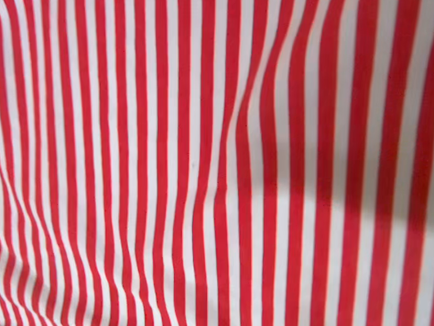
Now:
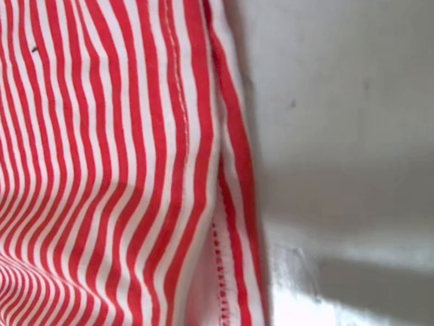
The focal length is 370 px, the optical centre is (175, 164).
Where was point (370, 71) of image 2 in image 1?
out of view
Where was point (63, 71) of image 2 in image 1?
out of view
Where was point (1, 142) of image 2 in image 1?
out of view
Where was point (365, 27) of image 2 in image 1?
out of view
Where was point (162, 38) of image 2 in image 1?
out of view
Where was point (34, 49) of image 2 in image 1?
out of view
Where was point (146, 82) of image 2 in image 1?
out of view
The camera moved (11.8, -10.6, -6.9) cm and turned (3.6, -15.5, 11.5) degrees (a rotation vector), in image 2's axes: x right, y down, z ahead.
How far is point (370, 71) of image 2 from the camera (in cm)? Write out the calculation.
Match in image 1: out of view, so can't triangulate
Depth by eye ≈ 8.1 cm
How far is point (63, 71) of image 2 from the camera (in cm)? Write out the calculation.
Match in image 1: out of view, so can't triangulate
Depth by eye ≈ 13.6 cm
